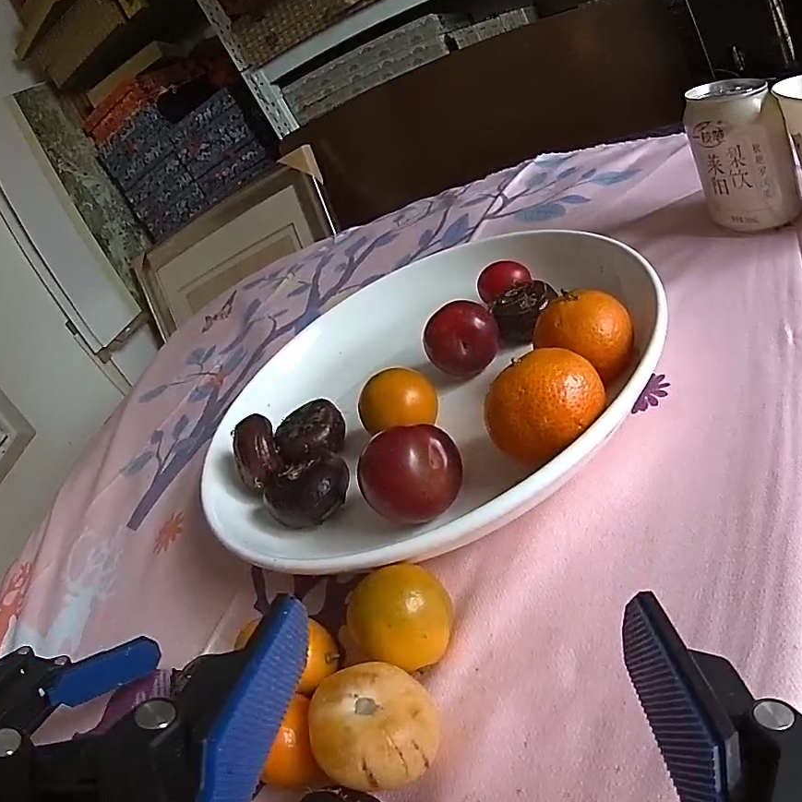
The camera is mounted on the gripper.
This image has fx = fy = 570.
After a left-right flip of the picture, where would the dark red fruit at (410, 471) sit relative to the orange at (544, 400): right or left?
right

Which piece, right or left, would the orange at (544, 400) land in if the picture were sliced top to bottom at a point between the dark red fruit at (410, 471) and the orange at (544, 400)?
right

